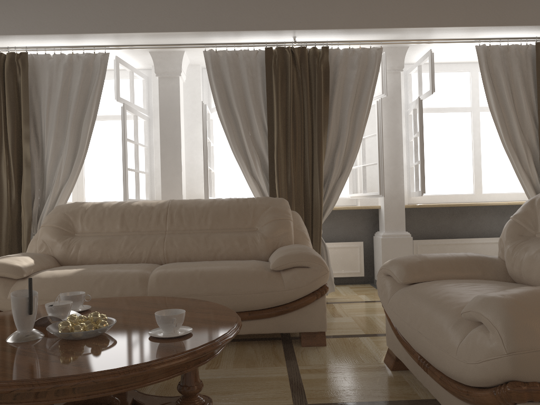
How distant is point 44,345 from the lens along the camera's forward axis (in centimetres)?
152

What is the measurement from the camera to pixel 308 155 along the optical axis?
4028 millimetres

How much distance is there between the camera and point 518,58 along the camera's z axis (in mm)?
4144

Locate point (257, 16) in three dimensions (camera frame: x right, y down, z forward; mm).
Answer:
(-108, -1559, 3923)

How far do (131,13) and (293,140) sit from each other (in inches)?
67.7

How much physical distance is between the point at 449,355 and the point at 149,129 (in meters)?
4.06

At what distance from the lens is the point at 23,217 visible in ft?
13.0

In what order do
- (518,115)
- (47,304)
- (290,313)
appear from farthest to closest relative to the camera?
1. (518,115)
2. (290,313)
3. (47,304)

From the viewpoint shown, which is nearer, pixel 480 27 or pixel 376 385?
pixel 376 385

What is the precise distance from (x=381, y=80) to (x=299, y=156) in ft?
3.62

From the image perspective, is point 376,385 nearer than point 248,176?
Yes

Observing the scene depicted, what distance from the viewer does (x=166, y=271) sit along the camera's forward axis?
275 cm

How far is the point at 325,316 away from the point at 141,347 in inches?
58.5

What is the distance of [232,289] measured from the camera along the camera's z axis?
2.68 meters

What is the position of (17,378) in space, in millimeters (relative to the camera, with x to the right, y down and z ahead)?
(-660, 460, 1222)

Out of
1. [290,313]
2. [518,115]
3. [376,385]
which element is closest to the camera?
[376,385]

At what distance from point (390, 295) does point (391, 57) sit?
2952mm

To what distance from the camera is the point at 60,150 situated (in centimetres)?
408

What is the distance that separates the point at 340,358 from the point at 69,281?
159 centimetres

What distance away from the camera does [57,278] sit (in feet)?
8.87

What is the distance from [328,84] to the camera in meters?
4.05

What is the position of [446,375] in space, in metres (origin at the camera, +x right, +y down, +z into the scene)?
(0.60, 0.59, 1.59)

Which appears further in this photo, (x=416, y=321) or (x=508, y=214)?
(x=508, y=214)
